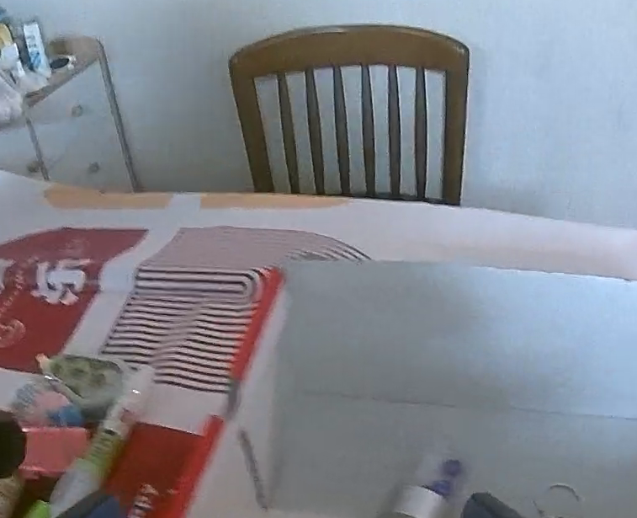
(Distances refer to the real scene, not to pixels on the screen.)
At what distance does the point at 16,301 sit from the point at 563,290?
475 mm

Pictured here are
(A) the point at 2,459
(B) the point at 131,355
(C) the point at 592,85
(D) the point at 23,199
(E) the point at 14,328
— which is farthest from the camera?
(C) the point at 592,85

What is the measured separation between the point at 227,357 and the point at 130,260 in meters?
0.161

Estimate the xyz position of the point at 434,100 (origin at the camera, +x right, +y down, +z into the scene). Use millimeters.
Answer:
(225, -313, 1188)

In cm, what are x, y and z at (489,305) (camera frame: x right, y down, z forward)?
(9.9, 2.5, 35.6)

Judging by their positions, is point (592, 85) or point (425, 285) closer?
point (425, 285)

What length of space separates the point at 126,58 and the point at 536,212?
93.6cm

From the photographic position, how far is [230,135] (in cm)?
133.9

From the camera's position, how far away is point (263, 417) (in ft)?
1.107

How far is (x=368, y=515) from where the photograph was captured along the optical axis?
0.337 m

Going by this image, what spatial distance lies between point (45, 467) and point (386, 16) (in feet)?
3.352

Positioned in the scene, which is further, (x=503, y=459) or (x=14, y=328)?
(x=14, y=328)

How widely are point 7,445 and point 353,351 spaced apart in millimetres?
260

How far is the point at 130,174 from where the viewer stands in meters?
1.415

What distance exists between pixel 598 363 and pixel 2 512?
38.1cm

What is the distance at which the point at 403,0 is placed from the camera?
110.6 cm

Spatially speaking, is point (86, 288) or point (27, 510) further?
point (86, 288)

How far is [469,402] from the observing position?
1.295ft

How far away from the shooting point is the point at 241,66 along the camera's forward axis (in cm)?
114.8

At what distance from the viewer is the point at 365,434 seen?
387 millimetres

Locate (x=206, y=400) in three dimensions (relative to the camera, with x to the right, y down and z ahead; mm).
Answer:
(-78, 97, 422)

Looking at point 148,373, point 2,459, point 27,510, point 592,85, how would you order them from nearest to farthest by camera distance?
point 2,459 → point 27,510 → point 148,373 → point 592,85

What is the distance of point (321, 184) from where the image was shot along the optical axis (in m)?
1.312
